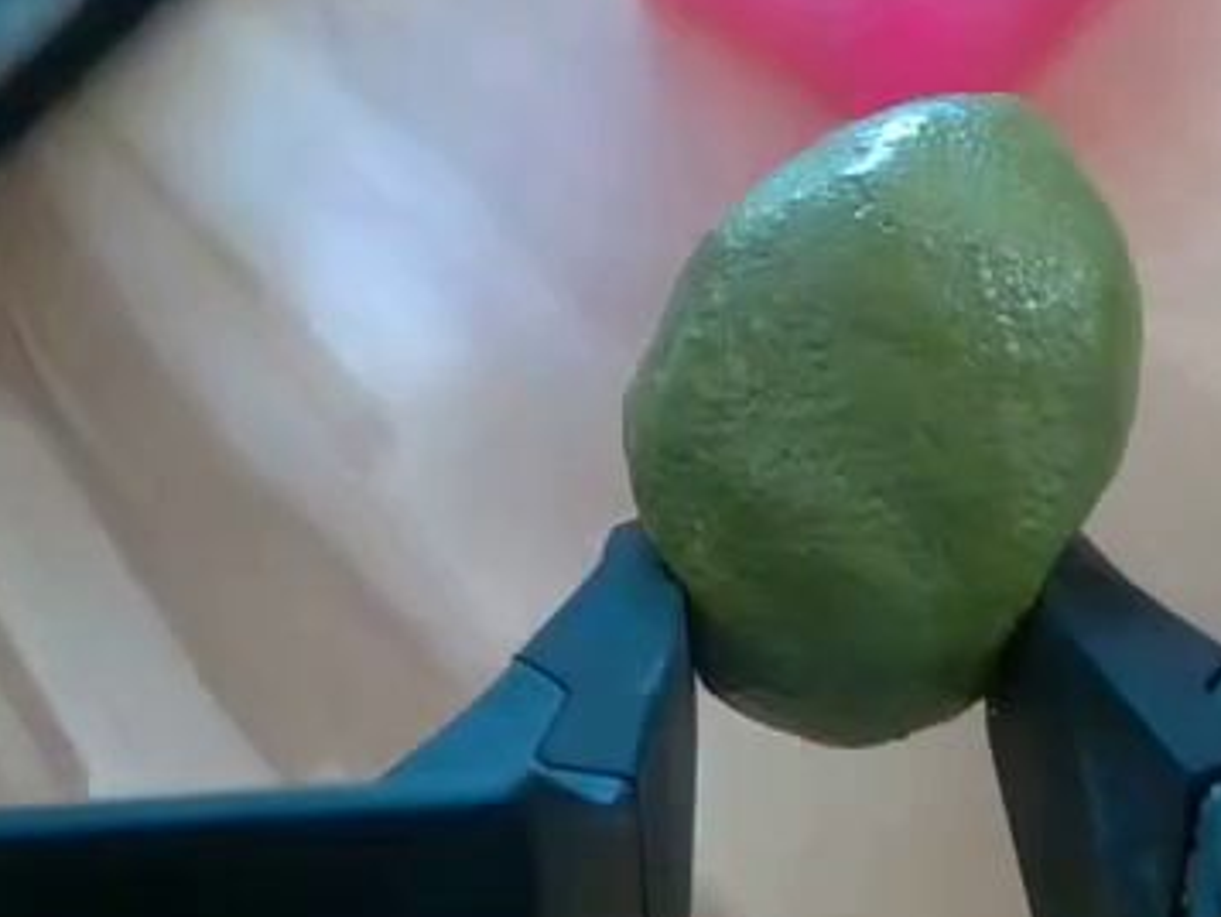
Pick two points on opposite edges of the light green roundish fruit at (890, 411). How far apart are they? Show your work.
Real size ≈ 3.7 cm
Edge pixels: (679, 285), (1077, 524)
Apparent size = sqrt((1077 - 679)^2 + (524 - 285)^2) = 464 px
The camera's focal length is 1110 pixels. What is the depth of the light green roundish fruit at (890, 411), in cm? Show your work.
Depth = focal length * real size / apparent size = 1110 * 3.7 / 464 = 8.9 cm
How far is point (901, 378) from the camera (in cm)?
8.3
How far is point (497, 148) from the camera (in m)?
0.28
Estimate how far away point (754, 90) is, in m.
0.27
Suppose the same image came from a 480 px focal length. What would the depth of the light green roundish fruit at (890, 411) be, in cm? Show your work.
Depth = focal length * real size / apparent size = 480 * 3.7 / 464 = 3.8 cm
